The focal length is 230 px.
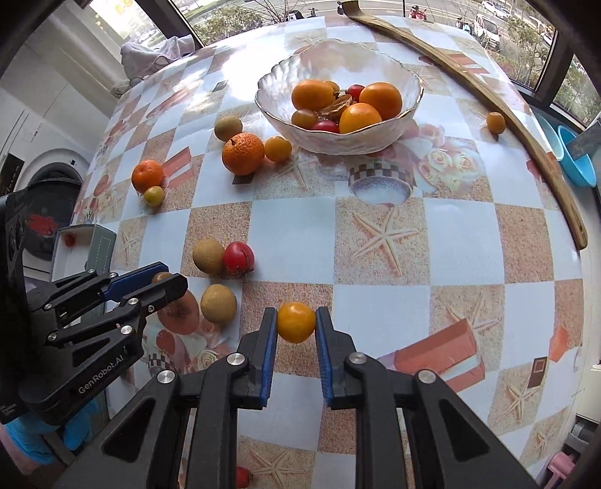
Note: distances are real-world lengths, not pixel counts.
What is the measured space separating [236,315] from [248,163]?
11.7 cm

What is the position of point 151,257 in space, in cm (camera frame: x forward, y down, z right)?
(20.2, 0.0, -14.5)

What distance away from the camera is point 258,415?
0.143 meters

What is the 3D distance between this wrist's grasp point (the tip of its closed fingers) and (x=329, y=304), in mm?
30

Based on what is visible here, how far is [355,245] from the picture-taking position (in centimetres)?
15.3

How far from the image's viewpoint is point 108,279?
0.133 m

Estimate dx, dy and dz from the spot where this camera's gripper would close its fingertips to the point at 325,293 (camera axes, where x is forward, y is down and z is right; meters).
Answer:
(0.022, -0.012, 0.019)

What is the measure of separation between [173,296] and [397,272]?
157 millimetres

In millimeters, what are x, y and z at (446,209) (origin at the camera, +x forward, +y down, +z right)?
(140, -35, 111)

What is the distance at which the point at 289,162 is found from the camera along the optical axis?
0.595 ft

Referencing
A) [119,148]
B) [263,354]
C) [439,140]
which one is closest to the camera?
[263,354]

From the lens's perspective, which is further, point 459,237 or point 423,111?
point 423,111

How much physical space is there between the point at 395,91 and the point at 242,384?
20.6 centimetres

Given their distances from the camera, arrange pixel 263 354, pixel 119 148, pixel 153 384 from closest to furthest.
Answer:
pixel 153 384
pixel 263 354
pixel 119 148

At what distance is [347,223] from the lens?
0.517ft

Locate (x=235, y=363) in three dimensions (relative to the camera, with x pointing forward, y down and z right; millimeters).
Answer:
(72, 37, -20)

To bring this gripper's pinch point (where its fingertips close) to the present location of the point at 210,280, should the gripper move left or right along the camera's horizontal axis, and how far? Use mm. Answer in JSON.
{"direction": "left", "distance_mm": 69}

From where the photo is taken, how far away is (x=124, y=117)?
33.1 centimetres

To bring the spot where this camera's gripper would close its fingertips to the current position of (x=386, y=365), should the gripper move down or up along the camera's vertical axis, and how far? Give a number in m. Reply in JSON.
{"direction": "down", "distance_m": 0.034}

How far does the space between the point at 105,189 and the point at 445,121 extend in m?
0.461

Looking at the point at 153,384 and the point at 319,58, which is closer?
the point at 153,384

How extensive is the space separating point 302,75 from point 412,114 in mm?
118

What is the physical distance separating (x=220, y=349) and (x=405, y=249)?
0.503 feet

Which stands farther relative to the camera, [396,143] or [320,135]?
[396,143]

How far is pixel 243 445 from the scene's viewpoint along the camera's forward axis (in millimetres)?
139

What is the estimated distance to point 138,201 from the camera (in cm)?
23.0

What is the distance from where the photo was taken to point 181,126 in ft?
0.788
